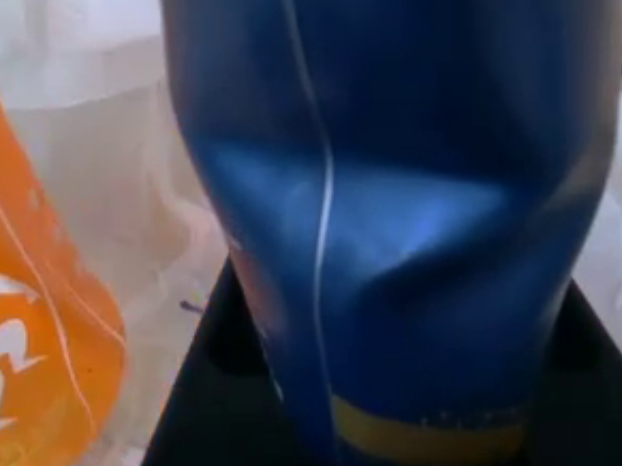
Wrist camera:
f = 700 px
Using depth, how far is the white shopping bag located at (110, 41) from point (30, 445)? Round it. I'd say 11 cm.
Which sits further from the lens, point (92, 227) or point (30, 445)? point (92, 227)
For this image, determine the depth of the white shopping bag located at (110, 41). Round it. The white shopping bag located at (110, 41) sits about 21 cm away.
Nearer to camera: point (60, 176), or point (71, 439)? Should be point (71, 439).
